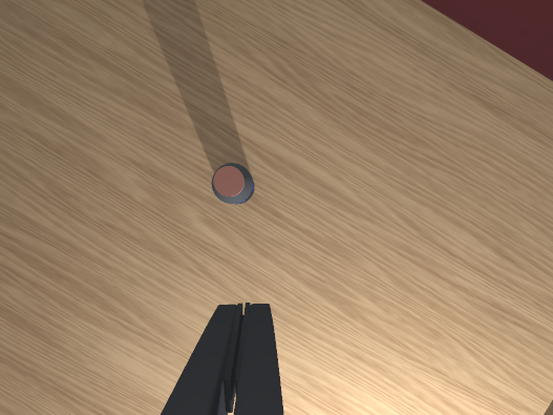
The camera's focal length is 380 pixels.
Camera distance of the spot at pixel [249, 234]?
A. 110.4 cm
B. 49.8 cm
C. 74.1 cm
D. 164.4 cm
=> B
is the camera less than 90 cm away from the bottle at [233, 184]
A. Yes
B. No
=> A
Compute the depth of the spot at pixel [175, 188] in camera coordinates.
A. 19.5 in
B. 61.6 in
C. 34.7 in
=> A
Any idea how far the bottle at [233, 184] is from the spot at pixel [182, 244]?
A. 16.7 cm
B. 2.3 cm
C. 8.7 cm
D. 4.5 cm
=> A
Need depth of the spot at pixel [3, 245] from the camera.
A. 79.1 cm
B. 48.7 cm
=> B
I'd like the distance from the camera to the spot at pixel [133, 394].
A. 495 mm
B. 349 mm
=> A
